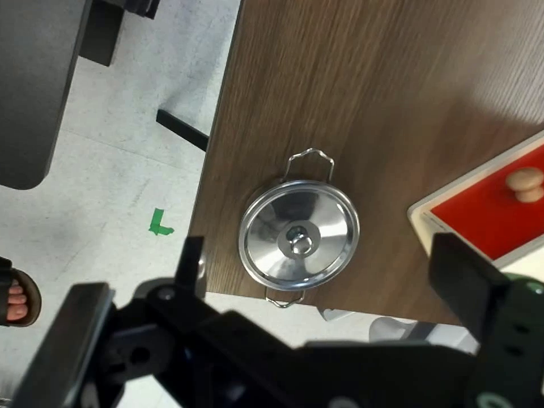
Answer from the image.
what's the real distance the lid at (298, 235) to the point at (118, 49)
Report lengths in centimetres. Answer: 72.8cm
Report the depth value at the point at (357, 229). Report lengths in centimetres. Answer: 32.8cm
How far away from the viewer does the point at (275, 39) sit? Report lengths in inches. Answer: 11.3in
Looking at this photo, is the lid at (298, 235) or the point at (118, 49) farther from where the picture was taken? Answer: the point at (118, 49)
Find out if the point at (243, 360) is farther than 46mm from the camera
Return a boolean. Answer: true
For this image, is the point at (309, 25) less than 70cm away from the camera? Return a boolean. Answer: true
